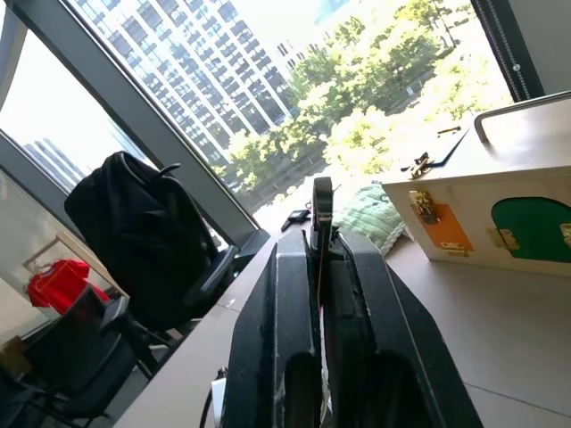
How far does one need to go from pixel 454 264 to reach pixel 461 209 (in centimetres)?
9.5

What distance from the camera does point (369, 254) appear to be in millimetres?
80

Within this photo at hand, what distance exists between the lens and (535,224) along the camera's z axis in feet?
0.985

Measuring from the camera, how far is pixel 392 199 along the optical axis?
1.350 feet

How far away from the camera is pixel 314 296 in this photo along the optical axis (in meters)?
0.069

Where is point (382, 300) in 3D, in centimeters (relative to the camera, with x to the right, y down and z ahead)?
(1.9, 1.6, 6.7)

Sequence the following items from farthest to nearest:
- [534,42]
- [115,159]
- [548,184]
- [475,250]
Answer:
1. [115,159]
2. [534,42]
3. [475,250]
4. [548,184]

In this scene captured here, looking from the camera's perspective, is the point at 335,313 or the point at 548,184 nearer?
the point at 335,313

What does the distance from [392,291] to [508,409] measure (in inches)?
11.38

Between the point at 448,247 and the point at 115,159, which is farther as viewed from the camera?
the point at 115,159

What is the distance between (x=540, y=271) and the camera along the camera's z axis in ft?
1.111

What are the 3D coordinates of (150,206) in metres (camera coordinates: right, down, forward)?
(-0.351, -0.030, 0.953)

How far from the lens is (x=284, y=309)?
0.065 meters

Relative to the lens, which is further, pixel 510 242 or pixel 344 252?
pixel 510 242

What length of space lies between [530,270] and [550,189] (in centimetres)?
11.6

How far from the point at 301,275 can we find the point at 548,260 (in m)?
0.345

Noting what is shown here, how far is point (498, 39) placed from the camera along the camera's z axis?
0.516m

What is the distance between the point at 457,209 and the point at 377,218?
167mm

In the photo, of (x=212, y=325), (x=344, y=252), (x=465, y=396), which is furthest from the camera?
(x=212, y=325)

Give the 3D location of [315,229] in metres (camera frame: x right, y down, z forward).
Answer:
(0.008, 0.003, 0.081)

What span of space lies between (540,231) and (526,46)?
0.360 metres

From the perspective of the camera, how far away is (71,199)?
967 mm

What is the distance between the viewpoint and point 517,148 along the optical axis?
11.25 inches
